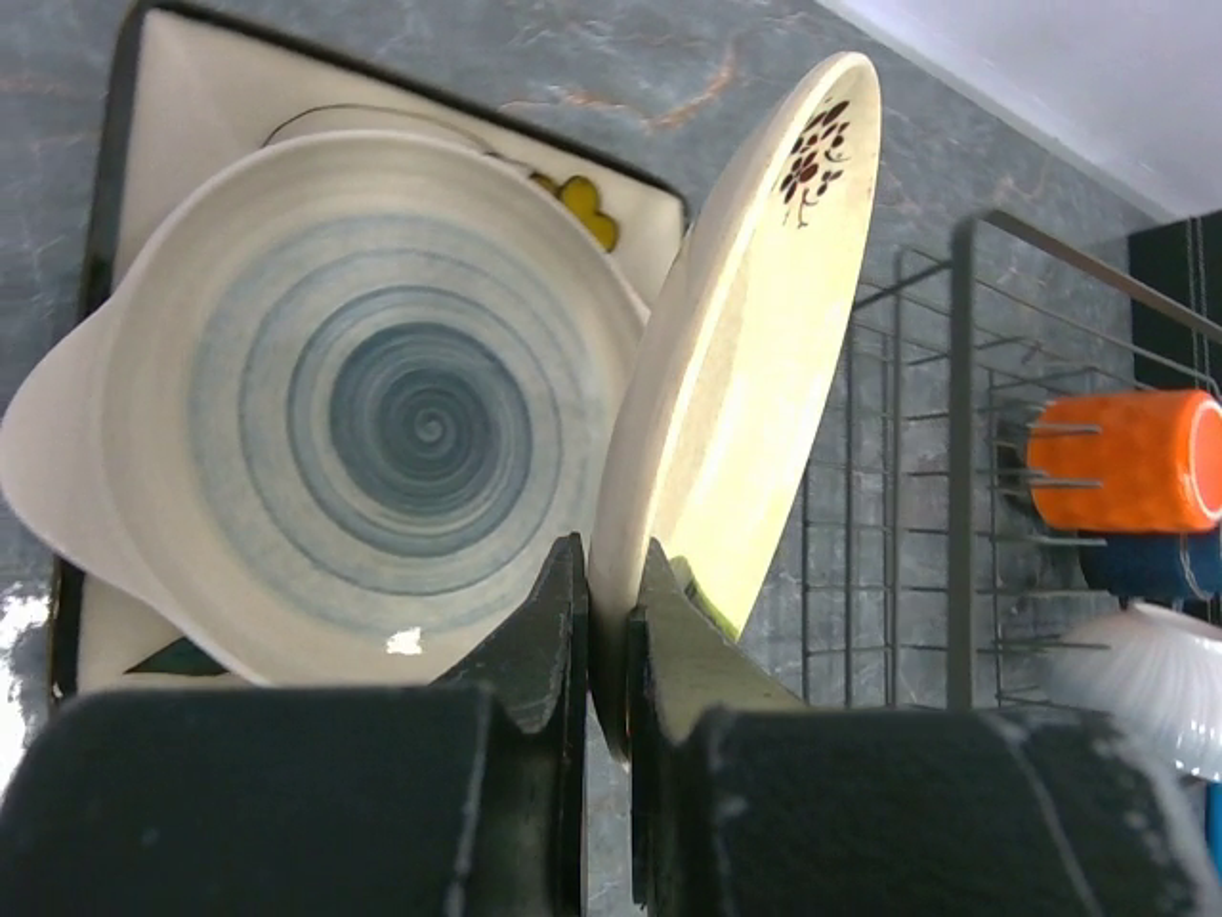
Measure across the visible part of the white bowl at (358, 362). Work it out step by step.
Physical size ≈ 17.8 cm
Edges: (167, 616), (538, 189)
Size in pixels = √((538 − 167)² + (616 − 189)²) = 566 px
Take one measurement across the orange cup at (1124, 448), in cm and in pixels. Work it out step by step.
Physical size ≈ 8.3 cm
Edges: (1124, 394), (1124, 532)
Size in pixels = 532 − 394 = 138 px
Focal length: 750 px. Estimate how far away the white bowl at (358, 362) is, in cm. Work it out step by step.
Depth = focal length × physical size / size in pixels = 750 × 17.8 / 566 = 23.6 cm
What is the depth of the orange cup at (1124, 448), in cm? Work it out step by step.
Depth = focal length × physical size / size in pixels = 750 × 8.3 / 138 = 45.1 cm
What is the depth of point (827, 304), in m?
0.20
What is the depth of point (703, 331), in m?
0.10
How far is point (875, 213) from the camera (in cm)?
43.9
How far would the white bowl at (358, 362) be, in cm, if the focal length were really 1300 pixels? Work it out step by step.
Depth = focal length × physical size / size in pixels = 1300 × 17.8 / 566 = 40.9 cm
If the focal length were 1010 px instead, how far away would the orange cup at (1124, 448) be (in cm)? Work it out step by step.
Depth = focal length × physical size / size in pixels = 1010 × 8.3 / 138 = 60.7 cm
